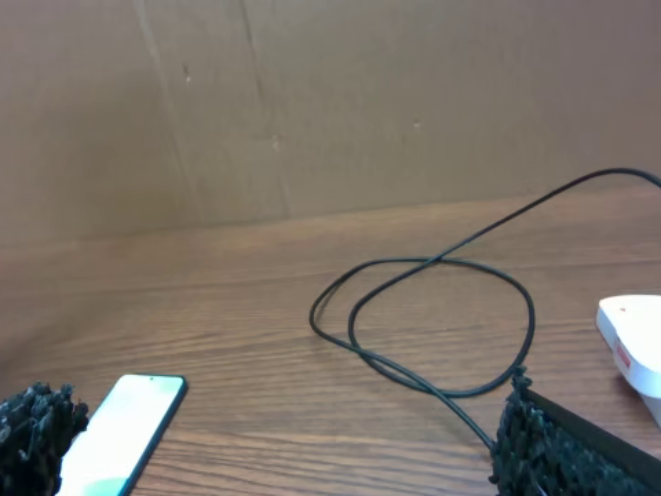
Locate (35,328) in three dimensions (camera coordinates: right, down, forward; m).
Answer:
(-0.373, 0.102, 0.528)

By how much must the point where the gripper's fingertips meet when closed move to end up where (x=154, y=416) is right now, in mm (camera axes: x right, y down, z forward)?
(-141, 110, 274)

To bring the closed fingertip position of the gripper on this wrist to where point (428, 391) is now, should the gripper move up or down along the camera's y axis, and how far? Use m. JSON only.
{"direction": "down", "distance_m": 0.080}

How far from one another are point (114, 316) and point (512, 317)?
0.44m

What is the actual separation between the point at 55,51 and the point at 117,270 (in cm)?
32.2

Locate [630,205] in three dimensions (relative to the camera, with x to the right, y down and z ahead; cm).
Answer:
(35.1, -4.9, 55.8)

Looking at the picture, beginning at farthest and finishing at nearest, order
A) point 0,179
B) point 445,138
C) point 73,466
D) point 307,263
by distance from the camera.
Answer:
point 0,179 → point 445,138 → point 307,263 → point 73,466

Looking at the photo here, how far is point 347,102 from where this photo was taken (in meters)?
0.59

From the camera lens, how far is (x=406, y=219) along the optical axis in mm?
615

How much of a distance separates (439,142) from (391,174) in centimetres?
7.5

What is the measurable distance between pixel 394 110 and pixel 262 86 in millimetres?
177

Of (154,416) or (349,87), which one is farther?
(349,87)

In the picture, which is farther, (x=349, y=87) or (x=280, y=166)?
(x=280, y=166)

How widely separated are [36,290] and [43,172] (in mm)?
204

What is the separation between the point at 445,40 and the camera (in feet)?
1.77

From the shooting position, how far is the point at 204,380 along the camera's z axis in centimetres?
41.0

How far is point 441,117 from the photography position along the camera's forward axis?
586mm

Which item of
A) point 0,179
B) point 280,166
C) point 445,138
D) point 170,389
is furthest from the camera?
point 0,179

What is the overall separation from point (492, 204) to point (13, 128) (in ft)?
2.39

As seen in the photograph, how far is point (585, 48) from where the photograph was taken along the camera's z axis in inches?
20.93

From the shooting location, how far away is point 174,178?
0.67 metres

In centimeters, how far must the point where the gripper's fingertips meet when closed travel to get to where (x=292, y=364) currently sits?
32.9

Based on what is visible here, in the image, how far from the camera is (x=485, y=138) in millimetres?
593

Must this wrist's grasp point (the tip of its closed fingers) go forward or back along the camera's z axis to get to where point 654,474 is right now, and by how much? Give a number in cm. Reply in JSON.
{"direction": "back", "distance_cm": 3.0}

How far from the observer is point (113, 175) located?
26.67 inches

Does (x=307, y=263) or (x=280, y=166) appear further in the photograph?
(x=280, y=166)

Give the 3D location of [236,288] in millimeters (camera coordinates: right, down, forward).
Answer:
(-115, 49, 536)
